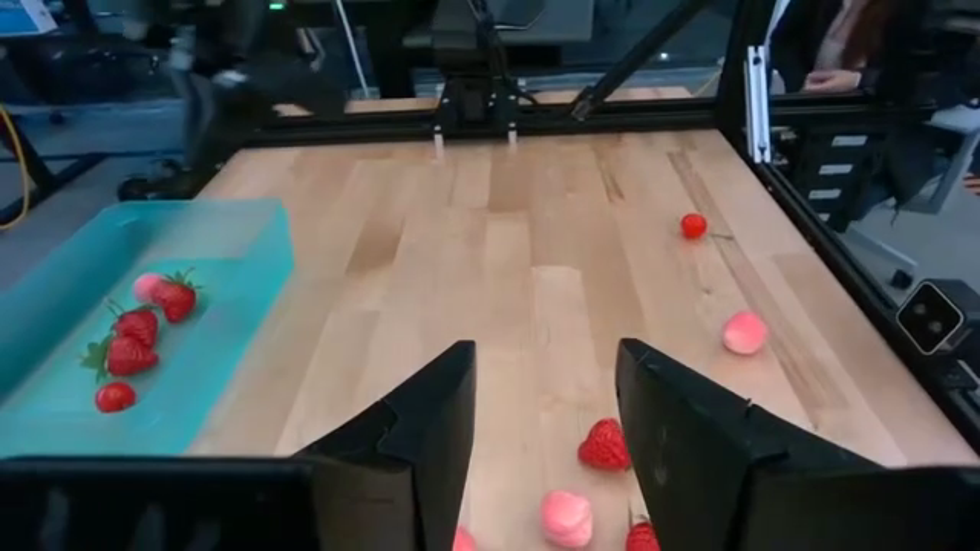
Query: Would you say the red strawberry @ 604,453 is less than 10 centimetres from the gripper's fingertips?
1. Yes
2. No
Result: 2.
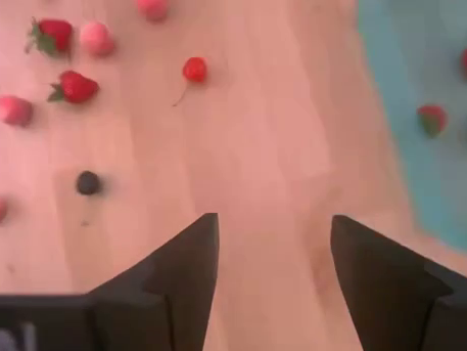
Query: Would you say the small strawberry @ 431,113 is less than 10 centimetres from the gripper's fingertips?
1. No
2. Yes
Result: 1.
